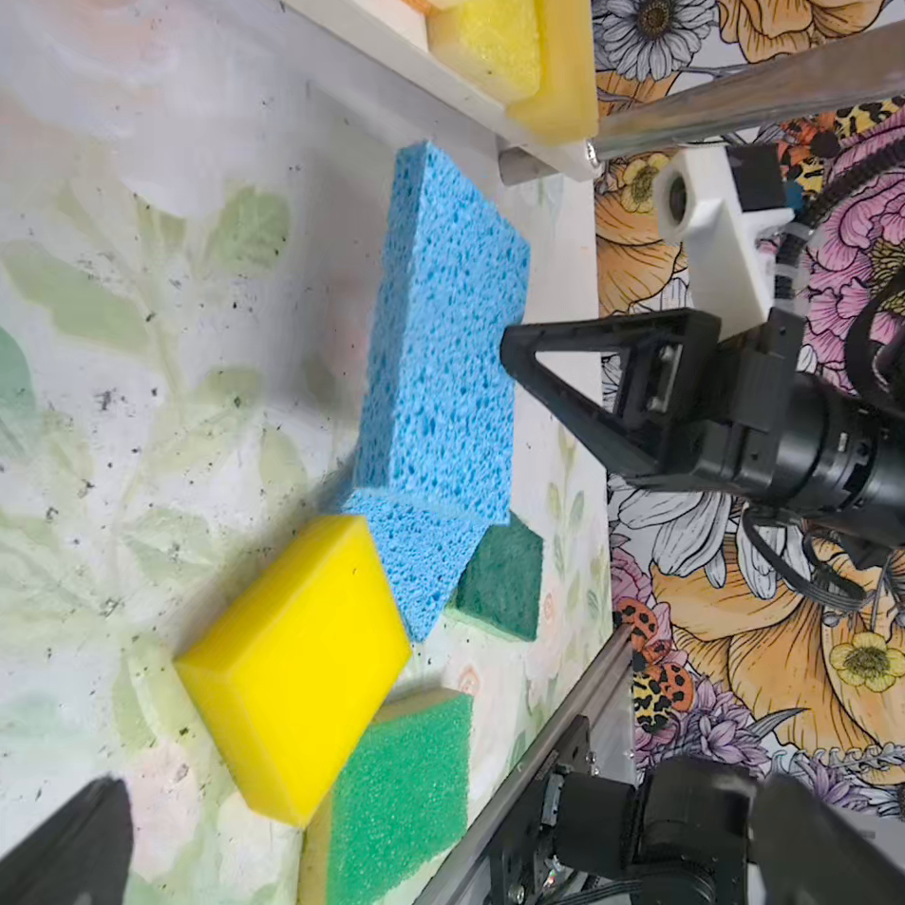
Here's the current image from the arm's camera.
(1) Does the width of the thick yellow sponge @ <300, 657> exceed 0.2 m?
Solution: no
